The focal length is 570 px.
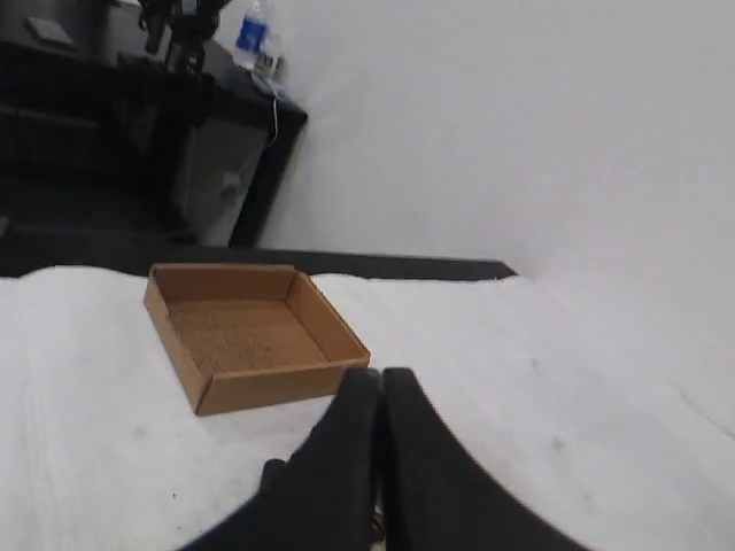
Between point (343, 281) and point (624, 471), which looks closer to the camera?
point (624, 471)

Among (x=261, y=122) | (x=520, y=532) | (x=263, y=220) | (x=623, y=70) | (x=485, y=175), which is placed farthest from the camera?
(x=263, y=220)

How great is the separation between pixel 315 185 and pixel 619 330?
0.83 m

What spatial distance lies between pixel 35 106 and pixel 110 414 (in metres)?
2.19

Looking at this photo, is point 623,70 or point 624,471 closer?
point 624,471

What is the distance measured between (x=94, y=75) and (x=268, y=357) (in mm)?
897

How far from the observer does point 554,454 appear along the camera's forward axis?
56.3cm

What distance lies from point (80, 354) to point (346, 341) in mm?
225

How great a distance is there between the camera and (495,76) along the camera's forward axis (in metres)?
1.02

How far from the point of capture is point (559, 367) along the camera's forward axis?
737 millimetres

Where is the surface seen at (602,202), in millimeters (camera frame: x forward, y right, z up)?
(879, 360, 74)

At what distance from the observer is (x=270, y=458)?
420mm

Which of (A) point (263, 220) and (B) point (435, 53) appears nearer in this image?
(B) point (435, 53)

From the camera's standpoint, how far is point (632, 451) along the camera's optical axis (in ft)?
2.04

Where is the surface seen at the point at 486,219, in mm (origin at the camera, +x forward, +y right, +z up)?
(1046, 217, 57)

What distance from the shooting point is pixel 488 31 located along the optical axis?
1.04 meters

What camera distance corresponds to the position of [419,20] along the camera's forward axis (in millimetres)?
1167

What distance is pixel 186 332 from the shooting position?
1.669 ft

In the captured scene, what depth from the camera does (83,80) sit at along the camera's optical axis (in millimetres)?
1141

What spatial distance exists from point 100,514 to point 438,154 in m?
0.92

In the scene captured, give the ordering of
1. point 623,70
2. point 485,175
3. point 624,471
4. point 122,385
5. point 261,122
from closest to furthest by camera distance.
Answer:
1. point 122,385
2. point 624,471
3. point 623,70
4. point 485,175
5. point 261,122

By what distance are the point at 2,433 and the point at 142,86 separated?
1006mm

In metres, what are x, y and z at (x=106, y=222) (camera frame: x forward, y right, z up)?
(1.781, -0.817, 0.089)
